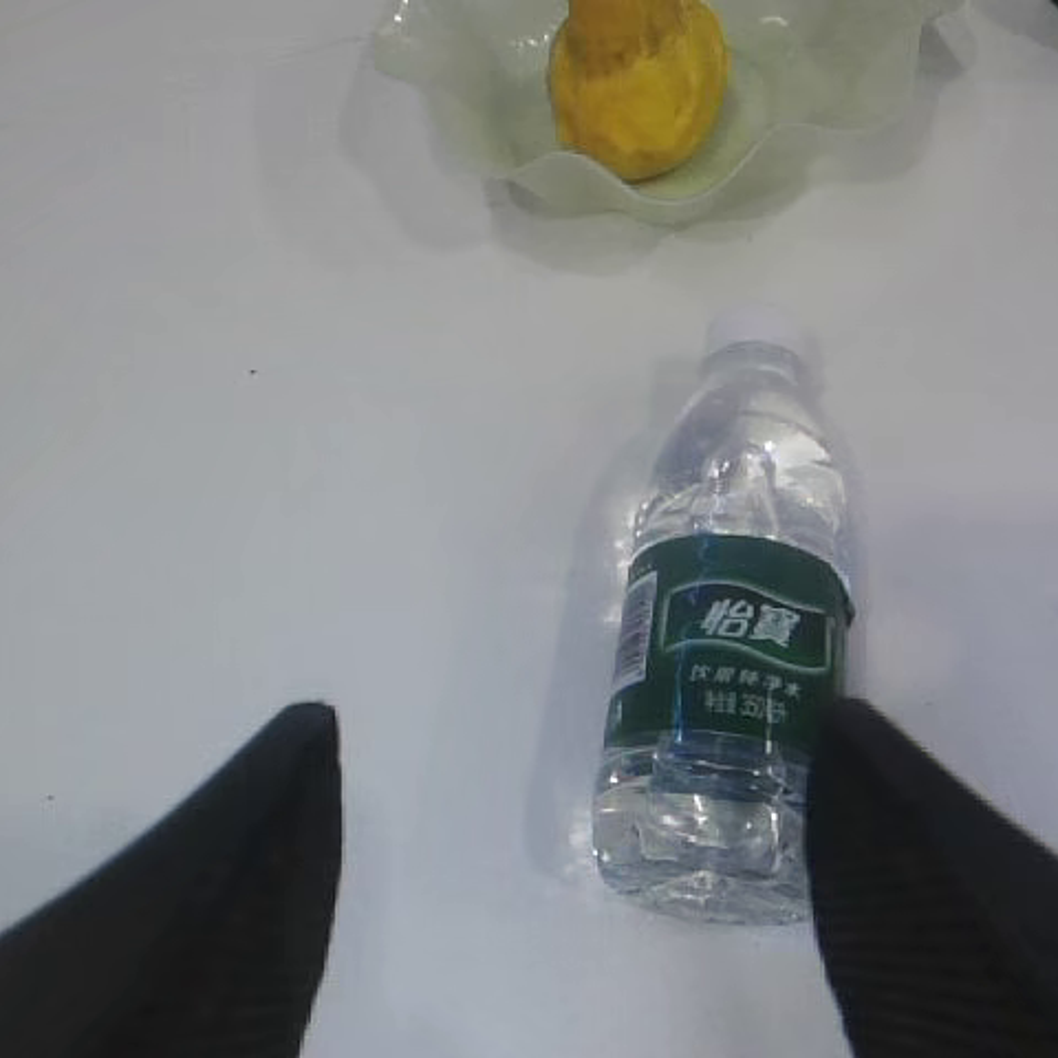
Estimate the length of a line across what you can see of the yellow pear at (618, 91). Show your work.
True size ≈ 6.5 cm
Edges: (549, 91), (724, 91)
Size in pixels = 724 − 549 = 175 px
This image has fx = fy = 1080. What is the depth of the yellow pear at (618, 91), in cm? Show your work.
Distance = focal length × true size / size in pixels = 1080 × 6.5 / 175 = 40.1 cm
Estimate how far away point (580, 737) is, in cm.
31.3
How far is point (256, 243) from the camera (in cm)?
44.6
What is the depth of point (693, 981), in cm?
27.5
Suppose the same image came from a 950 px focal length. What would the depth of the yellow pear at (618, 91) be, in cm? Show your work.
Distance = focal length × true size / size in pixels = 950 × 6.5 / 175 = 35.3 cm
